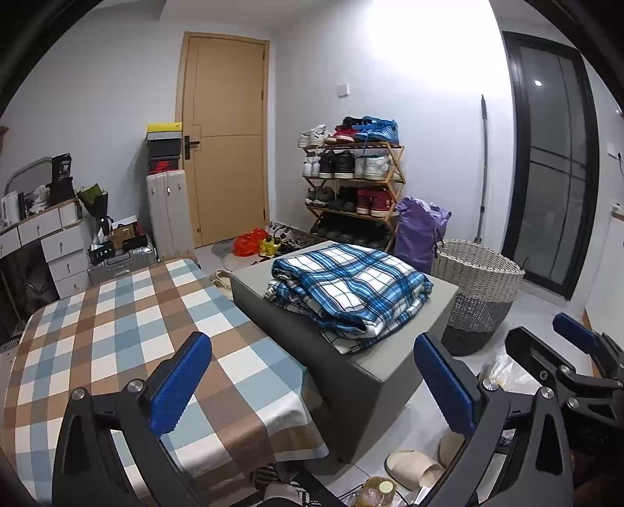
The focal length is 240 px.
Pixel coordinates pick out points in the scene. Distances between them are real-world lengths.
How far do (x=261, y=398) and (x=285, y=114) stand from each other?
2.30 m

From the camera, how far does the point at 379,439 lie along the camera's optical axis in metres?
0.56

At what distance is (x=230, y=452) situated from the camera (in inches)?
8.88

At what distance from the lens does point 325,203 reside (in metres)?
1.47

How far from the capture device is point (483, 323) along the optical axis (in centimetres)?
76.3

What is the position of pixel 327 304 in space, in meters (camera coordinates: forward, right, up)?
(0.328, 0.022, -0.053)

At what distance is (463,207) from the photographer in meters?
1.05

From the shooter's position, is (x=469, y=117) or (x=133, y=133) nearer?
(x=469, y=117)

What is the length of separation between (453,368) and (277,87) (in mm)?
2581

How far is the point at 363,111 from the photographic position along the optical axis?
4.365 feet

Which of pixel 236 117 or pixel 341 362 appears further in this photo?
pixel 236 117

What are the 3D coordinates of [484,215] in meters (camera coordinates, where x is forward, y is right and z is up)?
(0.981, 0.888, 0.262)

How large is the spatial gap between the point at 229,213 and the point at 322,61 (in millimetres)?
1599

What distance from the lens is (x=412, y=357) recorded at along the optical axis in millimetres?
333

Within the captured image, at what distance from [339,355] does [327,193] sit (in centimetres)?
131.1

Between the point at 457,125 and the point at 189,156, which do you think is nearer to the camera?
the point at 457,125

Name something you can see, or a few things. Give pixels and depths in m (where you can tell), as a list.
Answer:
- woven laundry basket (478,293): 0.725 m
- shoe rack (353,183)
- grey box-shaped ottoman (374,374): 0.281 m
- purple bag (419,230): 1.050 m

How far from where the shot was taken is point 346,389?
1.064 feet
